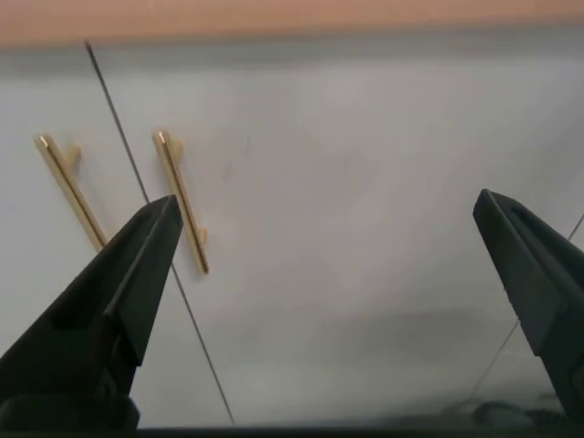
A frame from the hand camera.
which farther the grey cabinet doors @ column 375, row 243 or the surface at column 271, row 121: the grey cabinet doors @ column 375, row 243
